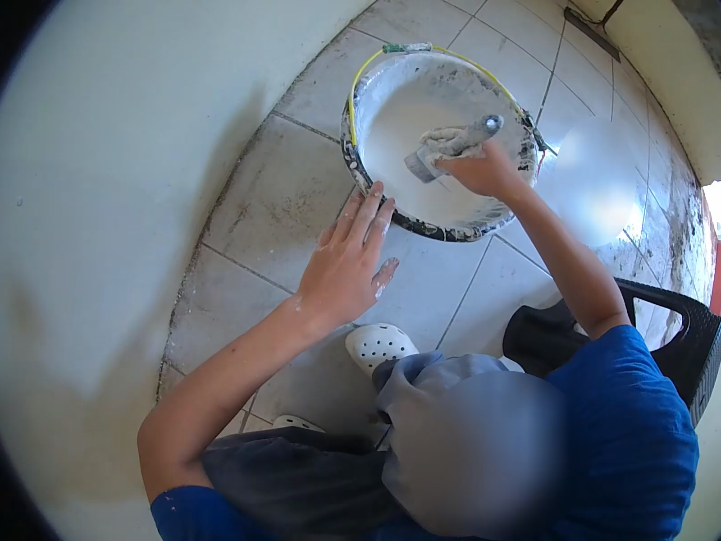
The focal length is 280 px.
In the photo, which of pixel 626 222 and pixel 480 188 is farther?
pixel 626 222

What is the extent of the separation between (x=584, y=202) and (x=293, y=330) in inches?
32.05

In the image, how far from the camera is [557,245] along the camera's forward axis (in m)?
0.24

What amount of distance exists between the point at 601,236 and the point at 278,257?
88.3 centimetres

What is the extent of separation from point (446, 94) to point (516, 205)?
28.0 cm

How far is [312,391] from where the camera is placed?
54.4 cm

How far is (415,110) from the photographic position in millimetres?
412

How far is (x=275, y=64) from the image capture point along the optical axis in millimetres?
395

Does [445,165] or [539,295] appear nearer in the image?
[445,165]

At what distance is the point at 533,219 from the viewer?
0.25m

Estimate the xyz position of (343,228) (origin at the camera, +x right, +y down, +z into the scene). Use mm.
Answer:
(-20, -47, 307)

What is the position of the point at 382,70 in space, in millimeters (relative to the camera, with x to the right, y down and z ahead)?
(22, -276, 309)

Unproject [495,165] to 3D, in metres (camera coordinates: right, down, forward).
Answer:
(0.140, -0.112, 0.253)

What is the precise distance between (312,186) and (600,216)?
819 mm

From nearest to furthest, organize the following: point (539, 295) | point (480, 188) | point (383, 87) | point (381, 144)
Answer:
point (480, 188)
point (383, 87)
point (381, 144)
point (539, 295)

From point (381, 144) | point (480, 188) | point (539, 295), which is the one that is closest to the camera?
point (480, 188)

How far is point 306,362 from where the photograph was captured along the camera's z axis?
0.54 m

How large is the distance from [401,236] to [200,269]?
1.392ft

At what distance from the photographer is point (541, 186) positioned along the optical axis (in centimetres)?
57.4

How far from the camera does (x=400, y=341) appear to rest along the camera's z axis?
20.15 inches

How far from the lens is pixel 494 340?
56.7 cm

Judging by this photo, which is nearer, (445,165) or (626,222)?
(445,165)

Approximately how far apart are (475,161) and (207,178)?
0.44m
